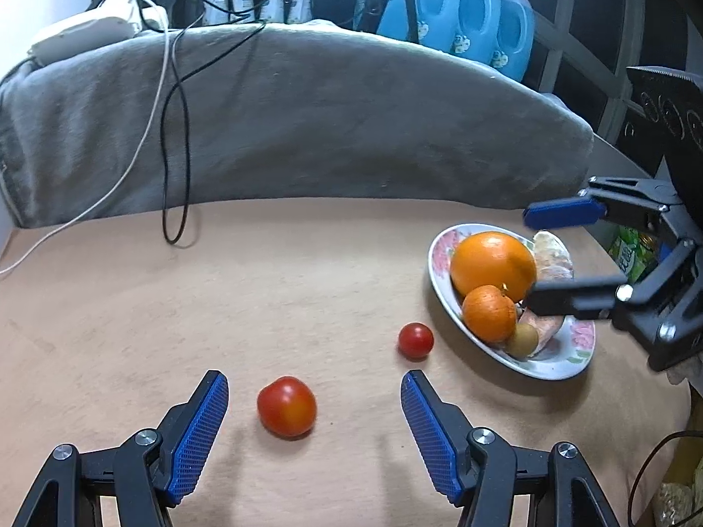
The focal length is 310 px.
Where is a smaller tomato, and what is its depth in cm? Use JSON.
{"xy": [416, 341], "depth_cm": 19.6}
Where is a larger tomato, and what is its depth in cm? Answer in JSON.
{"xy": [287, 406], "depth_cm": 15.1}
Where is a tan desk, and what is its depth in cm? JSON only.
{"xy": [120, 312], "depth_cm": 20.3}
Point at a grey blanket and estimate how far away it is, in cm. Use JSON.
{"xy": [296, 126], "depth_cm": 27.1}
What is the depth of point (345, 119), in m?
0.27
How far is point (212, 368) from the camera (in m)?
0.19
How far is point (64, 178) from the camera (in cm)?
23.6
